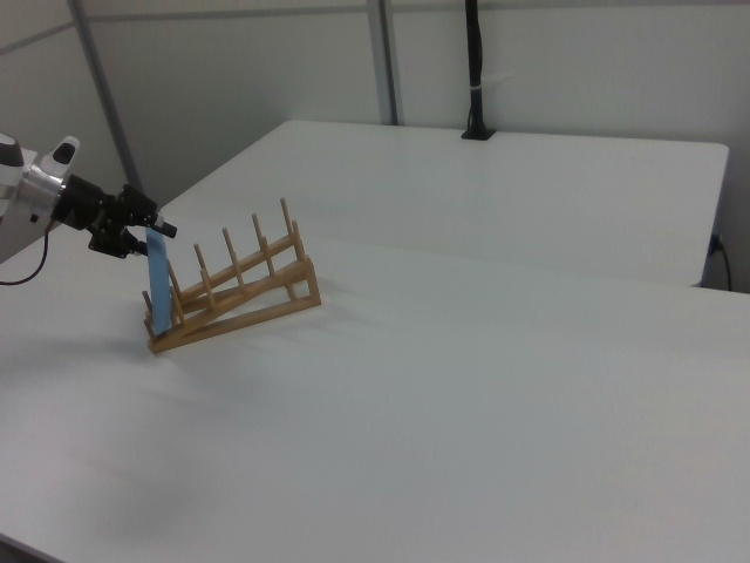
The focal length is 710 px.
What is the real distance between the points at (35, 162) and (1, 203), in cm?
10.3
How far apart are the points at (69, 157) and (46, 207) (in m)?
0.08
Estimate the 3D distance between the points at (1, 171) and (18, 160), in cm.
3.4
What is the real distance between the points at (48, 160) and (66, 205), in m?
0.07
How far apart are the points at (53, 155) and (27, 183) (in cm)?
5.6
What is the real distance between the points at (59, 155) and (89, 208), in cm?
8.6
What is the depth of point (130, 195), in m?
1.08
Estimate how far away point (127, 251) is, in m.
1.17
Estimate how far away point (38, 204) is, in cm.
104.1
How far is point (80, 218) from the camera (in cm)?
107.2
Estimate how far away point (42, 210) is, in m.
1.05
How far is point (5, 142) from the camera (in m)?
0.95
